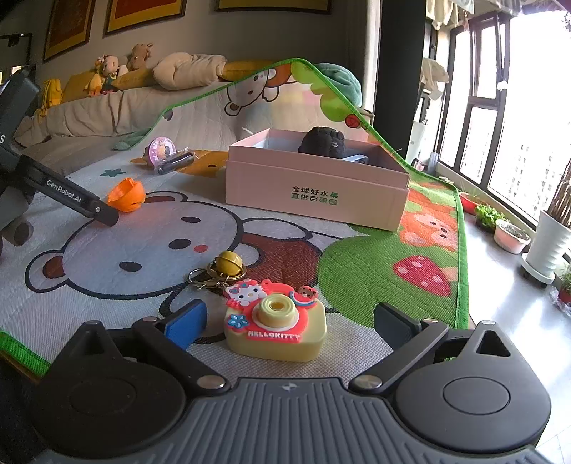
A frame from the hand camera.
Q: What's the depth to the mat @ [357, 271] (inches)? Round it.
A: around 8 in
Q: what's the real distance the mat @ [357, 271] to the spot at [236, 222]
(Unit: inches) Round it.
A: around 5 in
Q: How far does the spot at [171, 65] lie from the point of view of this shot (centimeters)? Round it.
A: around 107 cm
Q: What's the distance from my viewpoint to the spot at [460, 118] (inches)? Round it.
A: around 104 in
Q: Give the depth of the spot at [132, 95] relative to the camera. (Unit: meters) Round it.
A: around 1.19 m
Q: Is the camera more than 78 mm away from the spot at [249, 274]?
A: yep
